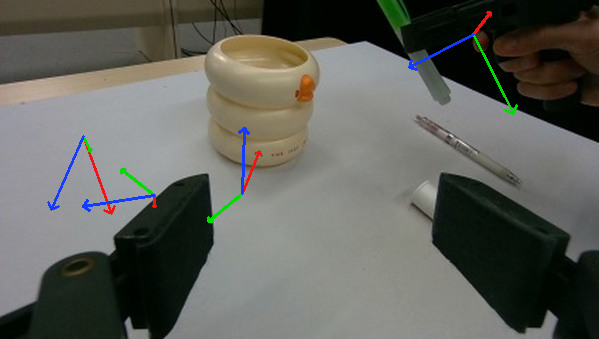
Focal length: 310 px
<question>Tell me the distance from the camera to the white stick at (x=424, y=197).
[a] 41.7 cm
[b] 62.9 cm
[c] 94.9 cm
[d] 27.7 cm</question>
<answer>d</answer>
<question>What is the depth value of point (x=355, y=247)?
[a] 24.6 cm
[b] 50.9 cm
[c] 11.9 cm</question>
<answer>a</answer>
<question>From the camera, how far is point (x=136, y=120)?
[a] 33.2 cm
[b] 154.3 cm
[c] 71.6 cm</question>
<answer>a</answer>
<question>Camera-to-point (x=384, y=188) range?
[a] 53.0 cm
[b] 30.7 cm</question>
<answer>b</answer>
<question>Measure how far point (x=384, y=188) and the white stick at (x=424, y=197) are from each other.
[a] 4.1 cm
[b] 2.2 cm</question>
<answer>a</answer>
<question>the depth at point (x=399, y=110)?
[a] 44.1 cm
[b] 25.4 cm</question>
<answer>a</answer>
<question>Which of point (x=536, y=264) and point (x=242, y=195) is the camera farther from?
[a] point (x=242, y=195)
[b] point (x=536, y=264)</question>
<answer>a</answer>
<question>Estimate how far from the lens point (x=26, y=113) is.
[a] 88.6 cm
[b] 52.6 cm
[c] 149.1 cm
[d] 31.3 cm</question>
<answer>d</answer>
